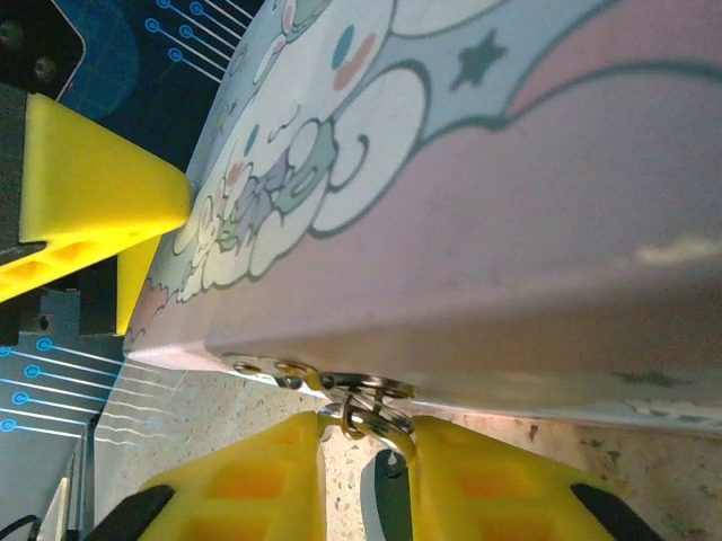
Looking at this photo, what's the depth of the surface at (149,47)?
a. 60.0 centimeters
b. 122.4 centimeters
a
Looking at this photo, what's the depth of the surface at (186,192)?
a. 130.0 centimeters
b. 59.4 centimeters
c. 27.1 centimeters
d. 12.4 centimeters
d
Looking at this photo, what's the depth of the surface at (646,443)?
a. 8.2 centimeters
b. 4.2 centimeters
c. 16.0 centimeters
a
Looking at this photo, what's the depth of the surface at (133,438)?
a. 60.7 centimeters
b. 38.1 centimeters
b
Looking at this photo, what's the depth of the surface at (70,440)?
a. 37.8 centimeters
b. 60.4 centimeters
b
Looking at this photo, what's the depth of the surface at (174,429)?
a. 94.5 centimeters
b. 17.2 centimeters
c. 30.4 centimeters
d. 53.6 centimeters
c
